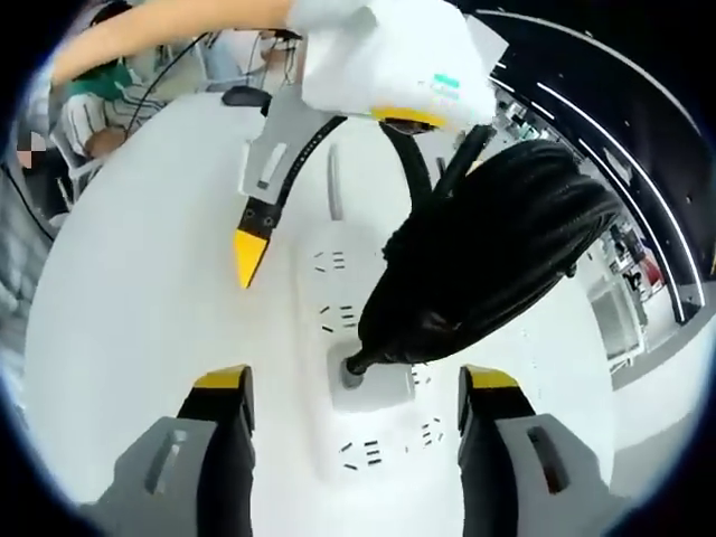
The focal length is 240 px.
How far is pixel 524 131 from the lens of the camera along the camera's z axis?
2808 mm

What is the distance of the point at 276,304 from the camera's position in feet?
0.566

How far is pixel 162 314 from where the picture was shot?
0.430 ft

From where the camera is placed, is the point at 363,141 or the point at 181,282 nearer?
the point at 181,282

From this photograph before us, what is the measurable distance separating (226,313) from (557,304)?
54.2cm

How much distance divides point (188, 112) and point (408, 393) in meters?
0.516

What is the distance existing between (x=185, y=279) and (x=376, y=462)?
189mm

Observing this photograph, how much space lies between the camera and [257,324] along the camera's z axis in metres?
0.159

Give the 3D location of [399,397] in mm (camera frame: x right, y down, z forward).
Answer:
(28, 83, 131)

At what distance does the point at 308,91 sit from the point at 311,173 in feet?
0.703

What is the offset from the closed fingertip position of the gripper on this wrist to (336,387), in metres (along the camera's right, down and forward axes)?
(-0.023, 0.017, 0.001)

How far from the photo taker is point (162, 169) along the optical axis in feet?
0.649

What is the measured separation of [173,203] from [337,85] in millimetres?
217

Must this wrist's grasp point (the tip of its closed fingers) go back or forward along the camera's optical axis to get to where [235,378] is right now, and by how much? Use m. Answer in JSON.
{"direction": "back", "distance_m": 0.045}

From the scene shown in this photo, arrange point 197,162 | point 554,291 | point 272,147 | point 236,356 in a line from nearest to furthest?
point 272,147 < point 236,356 < point 197,162 < point 554,291

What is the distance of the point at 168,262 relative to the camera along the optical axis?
0.153m

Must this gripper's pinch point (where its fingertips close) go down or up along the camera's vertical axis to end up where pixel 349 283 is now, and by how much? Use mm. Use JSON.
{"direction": "up", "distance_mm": 43}

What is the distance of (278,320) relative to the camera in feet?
0.545

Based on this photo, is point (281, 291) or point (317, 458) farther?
point (281, 291)

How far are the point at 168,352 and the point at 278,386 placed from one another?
3.32 inches

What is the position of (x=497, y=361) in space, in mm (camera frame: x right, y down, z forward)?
(158, 106, 214)

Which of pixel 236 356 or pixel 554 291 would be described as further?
pixel 554 291

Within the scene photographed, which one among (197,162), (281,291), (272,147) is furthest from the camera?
(197,162)

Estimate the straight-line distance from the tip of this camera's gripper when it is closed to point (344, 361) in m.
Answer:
0.021

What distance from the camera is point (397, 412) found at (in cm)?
12.5

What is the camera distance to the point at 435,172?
1.252 feet

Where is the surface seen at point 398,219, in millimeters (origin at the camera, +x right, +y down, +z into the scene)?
(52, -57, 281)
